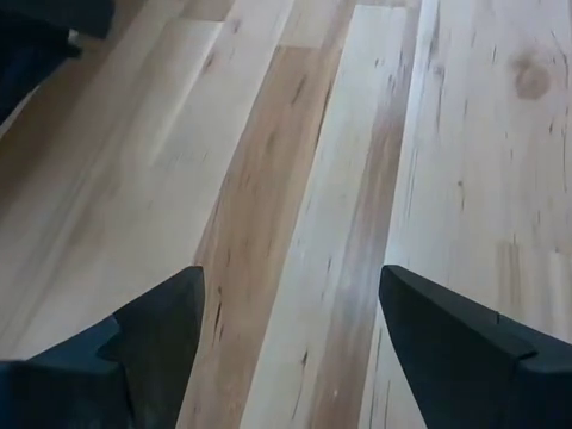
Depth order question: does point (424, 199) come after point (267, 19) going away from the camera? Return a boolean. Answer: false
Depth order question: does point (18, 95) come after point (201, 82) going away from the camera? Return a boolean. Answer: false
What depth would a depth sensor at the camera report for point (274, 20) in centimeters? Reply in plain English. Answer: Looks like 26.9 cm.
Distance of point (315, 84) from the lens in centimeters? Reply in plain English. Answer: Somewhere near 23.7 cm.
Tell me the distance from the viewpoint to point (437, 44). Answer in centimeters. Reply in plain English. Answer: The camera is 24.6 cm from point (437, 44).
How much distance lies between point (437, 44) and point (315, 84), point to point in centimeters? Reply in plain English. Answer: It comes to 8.2 cm.
